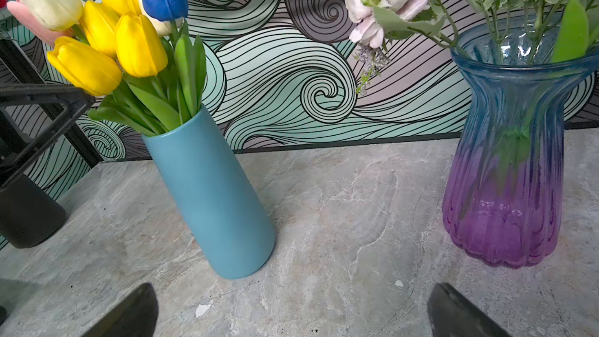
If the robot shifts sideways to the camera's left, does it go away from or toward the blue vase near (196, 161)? toward
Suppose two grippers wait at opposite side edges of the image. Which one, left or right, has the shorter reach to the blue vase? left
